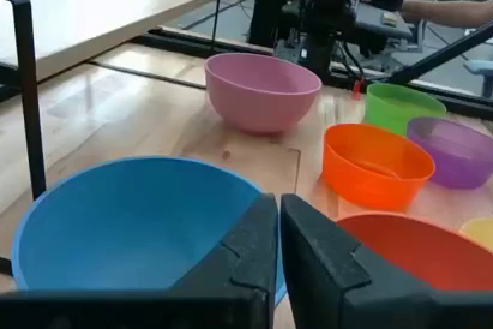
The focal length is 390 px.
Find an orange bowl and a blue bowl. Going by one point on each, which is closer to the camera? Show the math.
Orange bowl: pixel (366, 148), depth ≈ 46.6 cm
Blue bowl: pixel (121, 228), depth ≈ 27.0 cm
Comparison: 27.0 < 46.6
Closer: blue bowl
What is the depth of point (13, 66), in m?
0.19
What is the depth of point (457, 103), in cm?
70.6
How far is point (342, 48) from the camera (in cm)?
74.8
